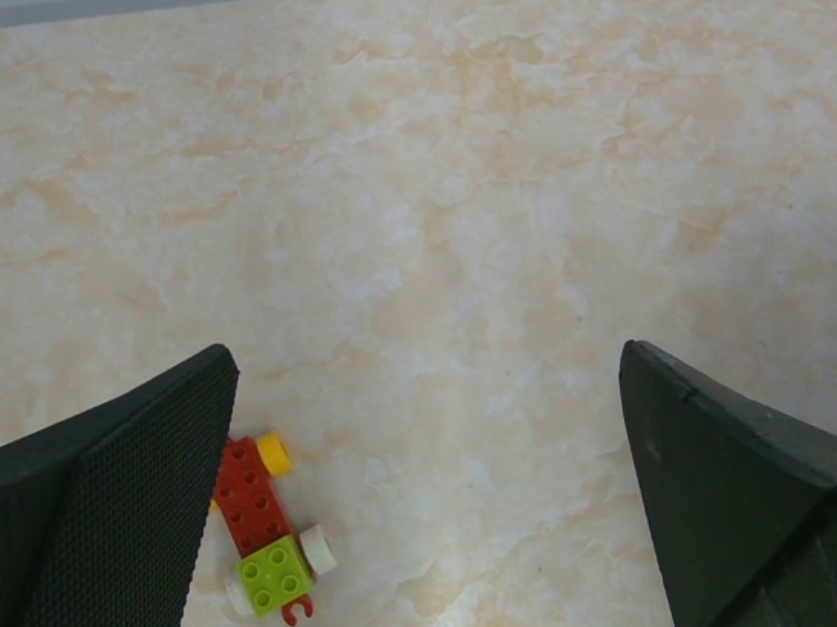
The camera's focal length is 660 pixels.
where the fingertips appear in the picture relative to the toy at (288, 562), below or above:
above
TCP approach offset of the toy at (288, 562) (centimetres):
3.1
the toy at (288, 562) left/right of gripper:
left
